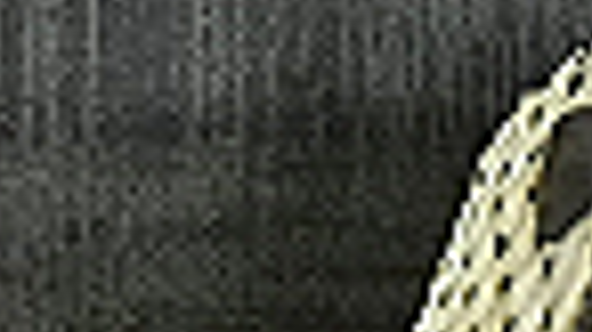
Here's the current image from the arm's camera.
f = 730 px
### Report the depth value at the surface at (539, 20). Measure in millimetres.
327mm

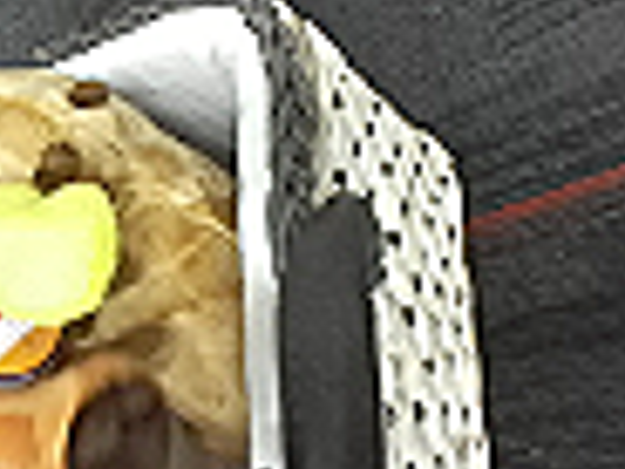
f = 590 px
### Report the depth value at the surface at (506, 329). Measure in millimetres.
373mm

